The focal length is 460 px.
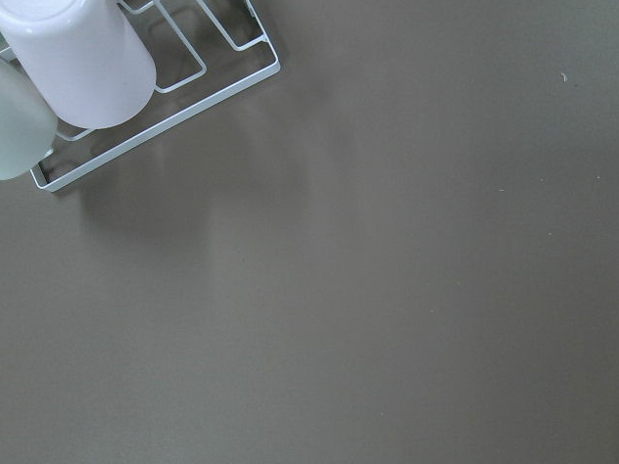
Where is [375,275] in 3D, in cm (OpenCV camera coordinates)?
(5.3, 3.5, 36.2)

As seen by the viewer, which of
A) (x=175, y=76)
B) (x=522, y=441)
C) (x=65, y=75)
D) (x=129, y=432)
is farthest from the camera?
(x=175, y=76)

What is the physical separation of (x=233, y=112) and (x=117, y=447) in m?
0.29

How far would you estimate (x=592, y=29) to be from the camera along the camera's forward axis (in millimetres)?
365

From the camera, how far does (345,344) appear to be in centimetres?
35.9

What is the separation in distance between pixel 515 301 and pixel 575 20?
0.23 meters

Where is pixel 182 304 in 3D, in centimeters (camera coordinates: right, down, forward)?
(-10.4, 6.0, 37.5)

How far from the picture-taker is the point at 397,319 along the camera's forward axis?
1.173 ft

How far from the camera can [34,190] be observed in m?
0.40

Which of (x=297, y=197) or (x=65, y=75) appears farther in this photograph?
(x=297, y=197)

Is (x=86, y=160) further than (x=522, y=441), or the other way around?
(x=86, y=160)

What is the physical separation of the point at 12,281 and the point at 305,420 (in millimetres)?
275

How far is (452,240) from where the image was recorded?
36.0 cm

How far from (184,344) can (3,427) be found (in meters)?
0.17

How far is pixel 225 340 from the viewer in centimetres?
36.8

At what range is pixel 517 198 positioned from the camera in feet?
1.18

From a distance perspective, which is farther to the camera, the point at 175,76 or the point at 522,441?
the point at 175,76

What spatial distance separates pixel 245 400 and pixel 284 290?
93 millimetres

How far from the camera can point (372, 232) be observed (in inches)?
14.41

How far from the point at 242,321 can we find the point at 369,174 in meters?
0.16

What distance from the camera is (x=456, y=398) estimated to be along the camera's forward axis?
0.35 metres

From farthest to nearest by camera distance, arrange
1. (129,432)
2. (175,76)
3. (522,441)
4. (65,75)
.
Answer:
(175,76) > (129,432) > (522,441) > (65,75)

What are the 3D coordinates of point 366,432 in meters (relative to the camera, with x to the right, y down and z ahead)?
(0.044, 0.155, 0.351)
